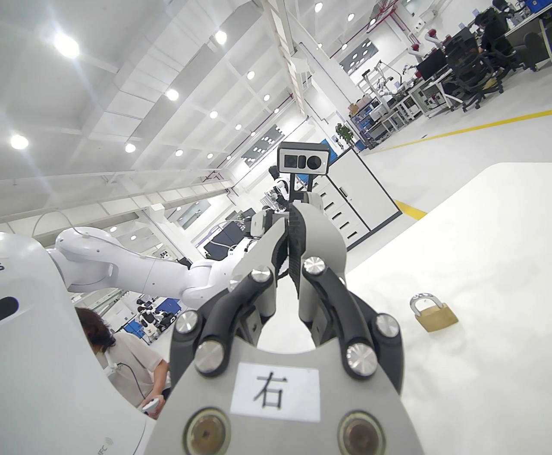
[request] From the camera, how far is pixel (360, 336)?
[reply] 6.1 cm
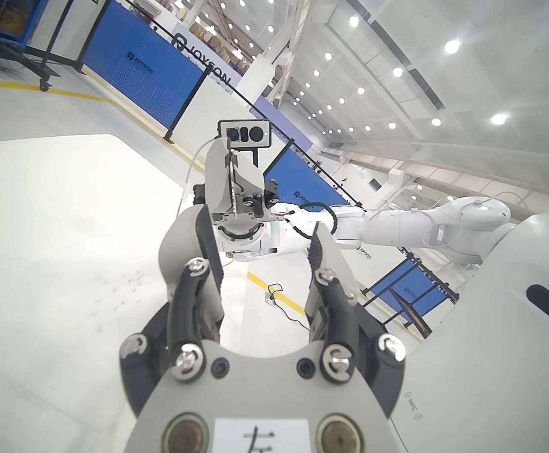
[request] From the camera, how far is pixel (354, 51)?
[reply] 391.8 cm
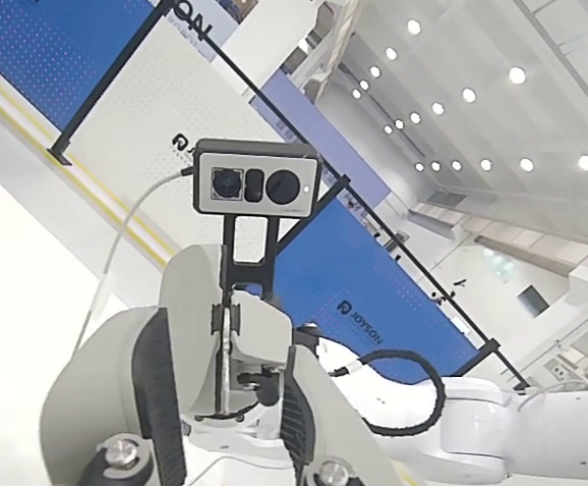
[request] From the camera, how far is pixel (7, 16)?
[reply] 285.7 cm
